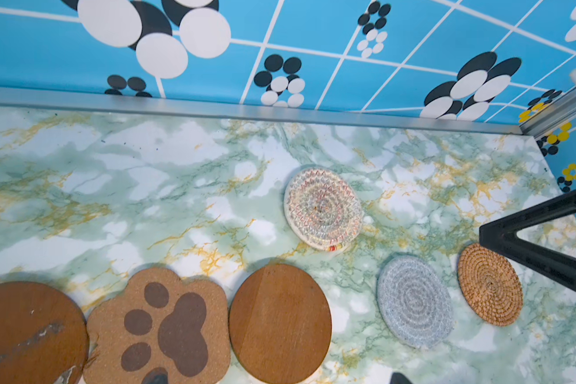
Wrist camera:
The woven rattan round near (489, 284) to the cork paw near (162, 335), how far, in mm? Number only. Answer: 426
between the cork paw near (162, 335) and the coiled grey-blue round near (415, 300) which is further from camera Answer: coiled grey-blue round
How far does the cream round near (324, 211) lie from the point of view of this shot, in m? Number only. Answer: 0.370
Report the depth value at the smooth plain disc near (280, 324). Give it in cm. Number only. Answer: 30.1
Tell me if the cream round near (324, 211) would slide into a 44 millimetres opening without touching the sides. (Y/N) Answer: N
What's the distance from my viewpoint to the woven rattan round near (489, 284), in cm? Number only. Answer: 41.0
